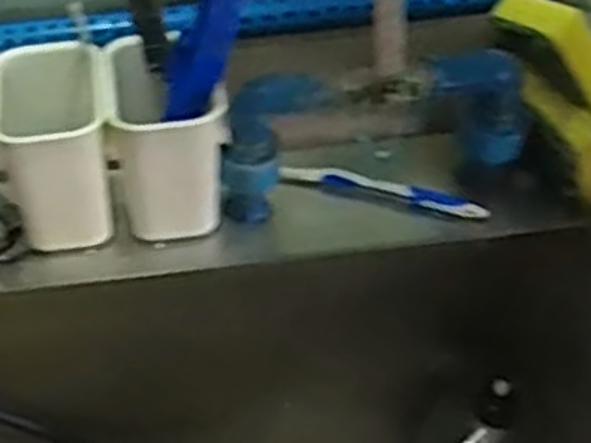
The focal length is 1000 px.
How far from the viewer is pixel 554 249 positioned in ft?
2.316

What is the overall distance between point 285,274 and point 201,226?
9.9 cm

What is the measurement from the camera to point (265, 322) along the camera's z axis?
797 millimetres

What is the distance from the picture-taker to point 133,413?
0.855m

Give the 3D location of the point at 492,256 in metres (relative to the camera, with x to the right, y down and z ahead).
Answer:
(0.134, 0.023, 0.720)

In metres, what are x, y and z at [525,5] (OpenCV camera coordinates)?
(0.150, -0.144, 0.675)

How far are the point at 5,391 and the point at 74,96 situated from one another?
0.266 metres

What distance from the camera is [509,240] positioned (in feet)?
2.324

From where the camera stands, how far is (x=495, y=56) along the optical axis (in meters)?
0.655

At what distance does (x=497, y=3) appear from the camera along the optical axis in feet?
2.363

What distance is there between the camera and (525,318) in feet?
2.448

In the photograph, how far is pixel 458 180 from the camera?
2.398 ft

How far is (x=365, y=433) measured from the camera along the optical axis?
35.38 inches

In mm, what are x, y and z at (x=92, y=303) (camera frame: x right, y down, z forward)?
(-151, 60, 731)
